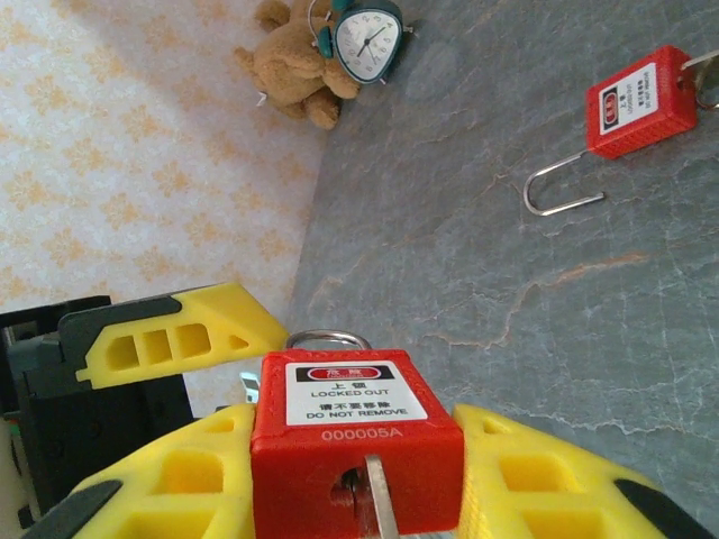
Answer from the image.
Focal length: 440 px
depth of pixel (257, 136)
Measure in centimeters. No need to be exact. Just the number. 75
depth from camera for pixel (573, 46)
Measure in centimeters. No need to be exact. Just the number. 29
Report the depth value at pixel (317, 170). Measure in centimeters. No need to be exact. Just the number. 80
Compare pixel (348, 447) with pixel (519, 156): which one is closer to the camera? pixel (348, 447)
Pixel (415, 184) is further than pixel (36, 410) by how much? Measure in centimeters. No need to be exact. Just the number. 29
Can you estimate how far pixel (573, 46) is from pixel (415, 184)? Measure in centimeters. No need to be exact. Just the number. 19
